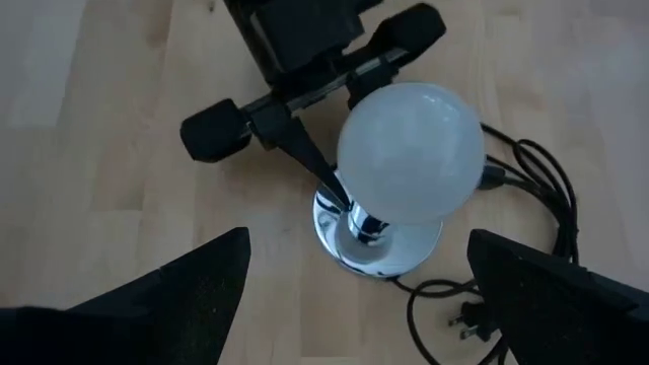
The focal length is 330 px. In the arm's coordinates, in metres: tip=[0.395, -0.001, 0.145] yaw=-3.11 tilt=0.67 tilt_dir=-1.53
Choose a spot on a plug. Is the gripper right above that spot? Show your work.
Plug: at (474, 317)
Going straight down, the gripper lands at: (343, 268)
Offset right in the picture: about 0.092 m
Offset up in the picture: about -0.034 m
Picture right, in the arm's axes = (cos(yaw), sin(yaw)) = (cos(-3.11), sin(-3.11)) = (-1.000, -0.032)
Picture up, in the arm's axes = (-sin(yaw), cos(yaw)) = (0.032, -1.000)
Move = offset right * picture right + offset up * picture up = 0.092 * (-1.000, -0.032) + (-0.034) * (0.032, -1.000) = (-0.093, 0.031) m
New position = tip + move = (0.395, -0.001) + (-0.093, 0.031) = (0.302, 0.030) m
Distance to move = sqrt((-0.093)^2 + 0.031^2) = 0.098 m
Lined up (within 0.02 m)? 0.098 >= 0.02, so no
